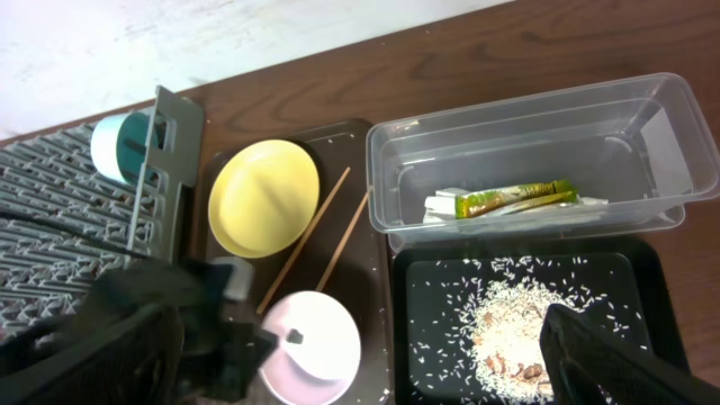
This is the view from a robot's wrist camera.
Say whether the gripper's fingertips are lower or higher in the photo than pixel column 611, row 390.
higher
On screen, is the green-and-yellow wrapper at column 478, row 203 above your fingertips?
yes
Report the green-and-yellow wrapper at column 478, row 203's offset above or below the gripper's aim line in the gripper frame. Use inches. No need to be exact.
down by 4 inches
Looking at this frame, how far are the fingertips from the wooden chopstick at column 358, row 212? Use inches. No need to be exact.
16 inches
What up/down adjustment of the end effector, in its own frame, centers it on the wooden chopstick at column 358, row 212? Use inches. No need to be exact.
down by 6 inches
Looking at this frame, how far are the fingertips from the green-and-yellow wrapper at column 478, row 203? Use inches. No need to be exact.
14 inches
